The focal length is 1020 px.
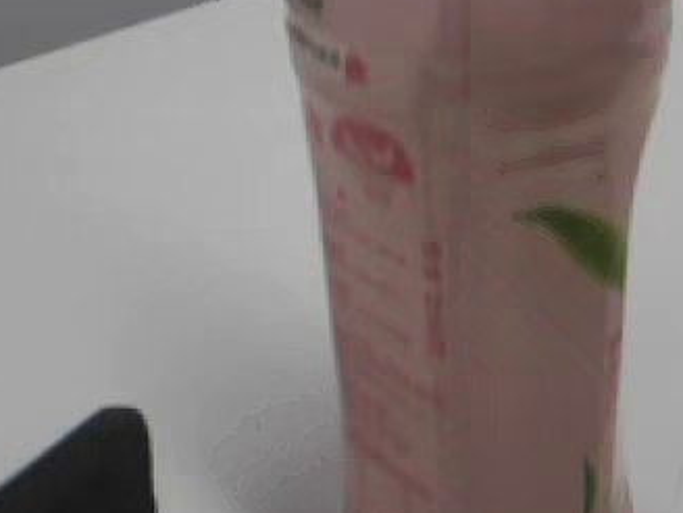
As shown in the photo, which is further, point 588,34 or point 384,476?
point 384,476

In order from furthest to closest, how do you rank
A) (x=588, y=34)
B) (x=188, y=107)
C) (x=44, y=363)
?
(x=188, y=107) → (x=44, y=363) → (x=588, y=34)

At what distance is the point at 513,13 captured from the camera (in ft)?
0.425

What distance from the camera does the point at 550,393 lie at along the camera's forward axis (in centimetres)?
16.7

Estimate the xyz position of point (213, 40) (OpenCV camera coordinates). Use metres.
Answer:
(-0.061, -0.103, 0.496)

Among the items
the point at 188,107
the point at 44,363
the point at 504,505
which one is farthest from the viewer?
the point at 188,107

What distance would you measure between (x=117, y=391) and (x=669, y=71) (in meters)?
0.272

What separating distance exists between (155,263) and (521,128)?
0.763 feet

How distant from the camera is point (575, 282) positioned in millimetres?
155

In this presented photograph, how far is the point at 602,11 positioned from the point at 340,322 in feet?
0.234

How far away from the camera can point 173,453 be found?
28.3 centimetres

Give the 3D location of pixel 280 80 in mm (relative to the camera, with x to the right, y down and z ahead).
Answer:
(-27, -79, 460)

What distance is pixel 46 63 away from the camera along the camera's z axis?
0.484m

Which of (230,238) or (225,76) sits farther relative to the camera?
(225,76)

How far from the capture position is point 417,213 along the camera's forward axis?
0.147m

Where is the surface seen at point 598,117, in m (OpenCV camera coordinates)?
(0.036, -0.020, 0.141)

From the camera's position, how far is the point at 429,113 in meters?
0.137

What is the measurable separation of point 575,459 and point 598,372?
1.8 cm

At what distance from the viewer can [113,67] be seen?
1.570ft

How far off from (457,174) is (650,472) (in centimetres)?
15.0

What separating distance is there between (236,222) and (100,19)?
0.268 meters

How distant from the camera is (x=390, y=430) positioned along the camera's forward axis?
0.180 m
